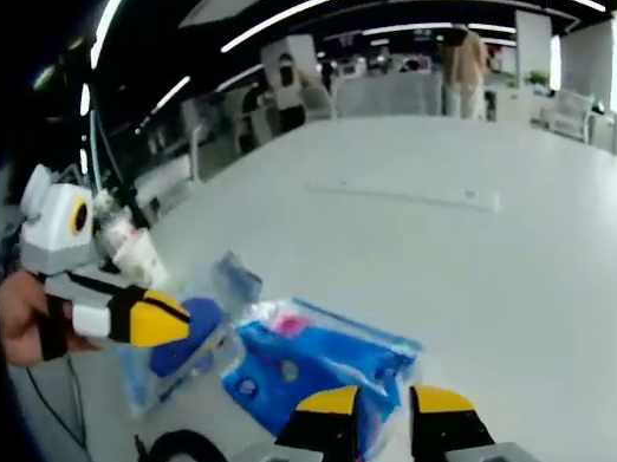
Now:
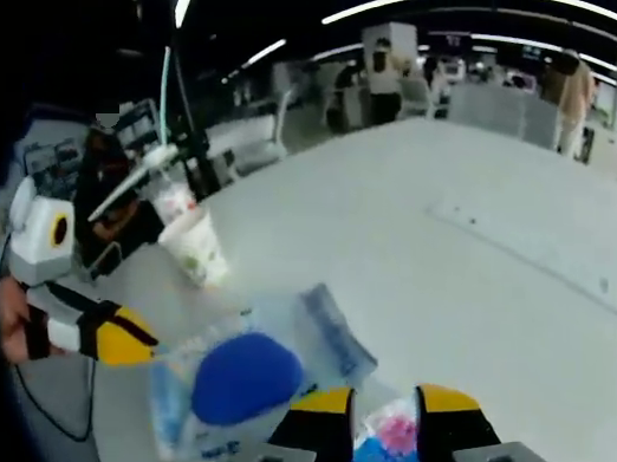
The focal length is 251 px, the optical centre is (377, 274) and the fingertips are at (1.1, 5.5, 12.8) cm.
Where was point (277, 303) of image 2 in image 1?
[200, 273]
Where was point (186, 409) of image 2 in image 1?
[147, 372]
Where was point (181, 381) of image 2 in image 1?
[143, 355]
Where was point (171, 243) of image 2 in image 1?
[122, 259]
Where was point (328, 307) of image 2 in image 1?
[231, 261]
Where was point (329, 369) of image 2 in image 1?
[236, 300]
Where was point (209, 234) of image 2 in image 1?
[149, 247]
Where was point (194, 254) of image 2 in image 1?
[140, 263]
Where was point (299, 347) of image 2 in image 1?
[218, 295]
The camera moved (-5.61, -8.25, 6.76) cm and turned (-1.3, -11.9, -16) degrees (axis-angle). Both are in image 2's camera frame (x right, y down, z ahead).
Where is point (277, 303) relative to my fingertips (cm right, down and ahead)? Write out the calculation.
In image 1: (200, 273)
Lens distortion: too large to triangulate
Estimated depth ≈ 22.3 cm
Right of the camera ≈ -9.5 cm
Down from the camera ≈ 2.7 cm
From the fingertips = (right, down, depth) - fingertips = (-9.5, 2.7, 22.3) - (1.1, 5.5, 12.8) = (-10.6, -2.8, 9.5) cm
Between the fingers? no
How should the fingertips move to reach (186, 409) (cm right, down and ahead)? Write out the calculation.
In image 1: (147, 372)
Lens distortion: too large to triangulate
Estimated depth ≈ 14.6 cm
Right of the camera ≈ -16.7 cm
Down from the camera ≈ 11.7 cm
From the fingertips = (right, down, depth) - fingertips = (-16.7, 11.7, 14.6) - (1.1, 5.5, 12.8) = (-17.8, 6.2, 1.8) cm
Between the fingers? no
